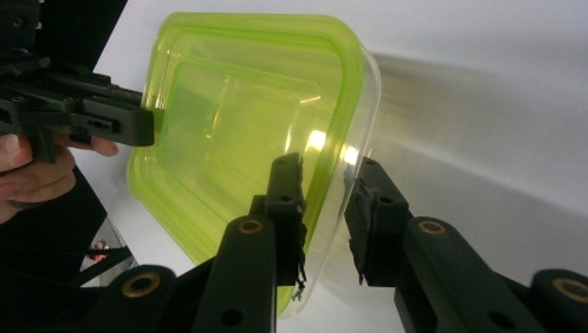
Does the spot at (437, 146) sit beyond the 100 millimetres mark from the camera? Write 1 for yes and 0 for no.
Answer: 1
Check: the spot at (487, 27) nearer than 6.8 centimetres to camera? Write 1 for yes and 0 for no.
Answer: 0
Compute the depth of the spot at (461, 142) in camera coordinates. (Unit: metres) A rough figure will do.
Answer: 0.13 metres
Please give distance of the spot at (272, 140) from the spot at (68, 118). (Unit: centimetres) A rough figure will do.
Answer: 12 centimetres
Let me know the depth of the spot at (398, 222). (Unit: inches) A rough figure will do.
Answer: 3 inches
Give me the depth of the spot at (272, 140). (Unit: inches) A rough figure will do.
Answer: 6 inches
